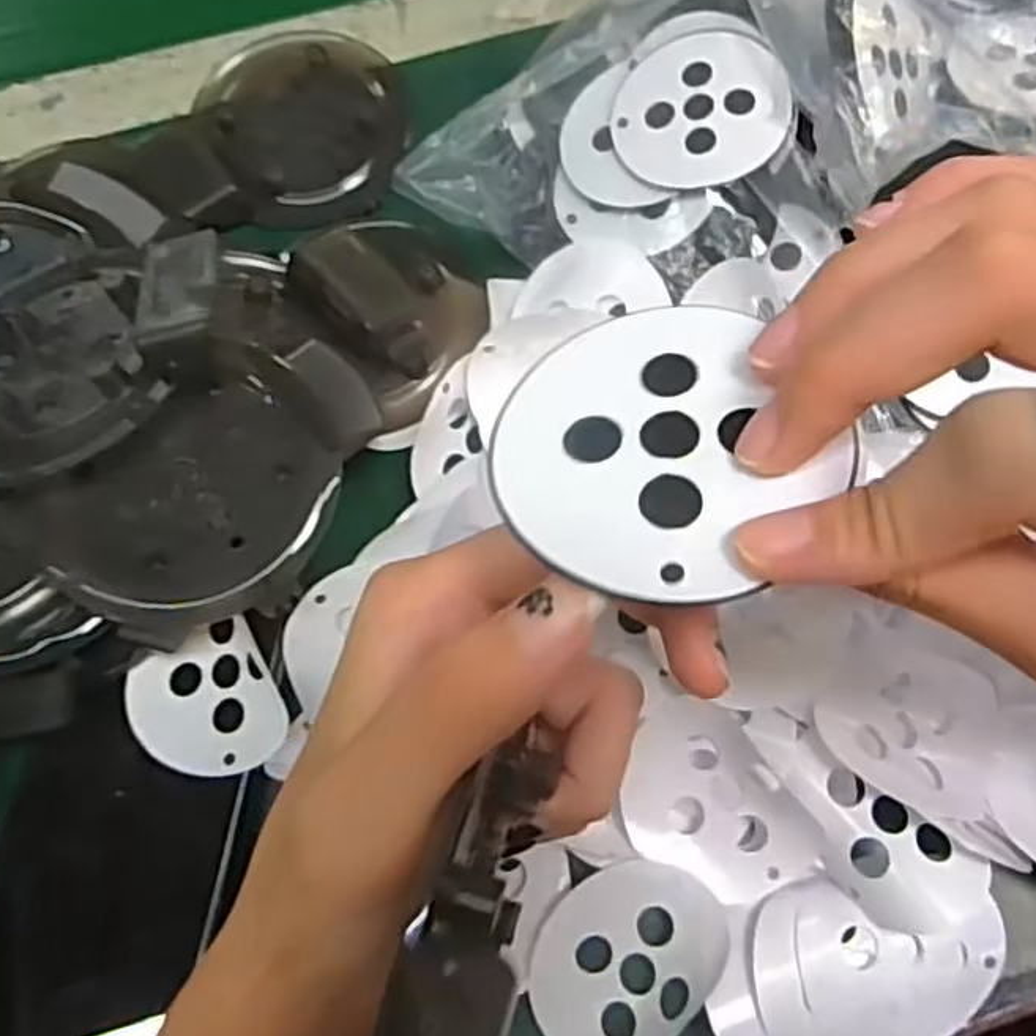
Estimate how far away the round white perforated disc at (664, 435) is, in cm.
16.1
